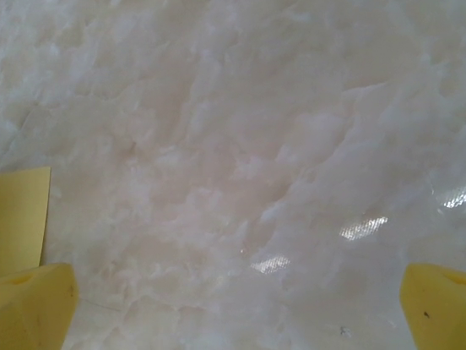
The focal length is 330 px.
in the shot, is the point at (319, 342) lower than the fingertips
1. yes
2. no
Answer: 1
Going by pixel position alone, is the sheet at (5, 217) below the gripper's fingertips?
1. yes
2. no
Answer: 2
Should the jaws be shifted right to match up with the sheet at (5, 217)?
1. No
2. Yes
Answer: 1
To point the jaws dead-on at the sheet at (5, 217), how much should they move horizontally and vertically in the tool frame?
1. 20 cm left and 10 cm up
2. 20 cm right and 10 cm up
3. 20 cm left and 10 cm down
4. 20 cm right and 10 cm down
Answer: 3
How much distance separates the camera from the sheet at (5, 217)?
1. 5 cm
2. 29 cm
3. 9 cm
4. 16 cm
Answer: 2
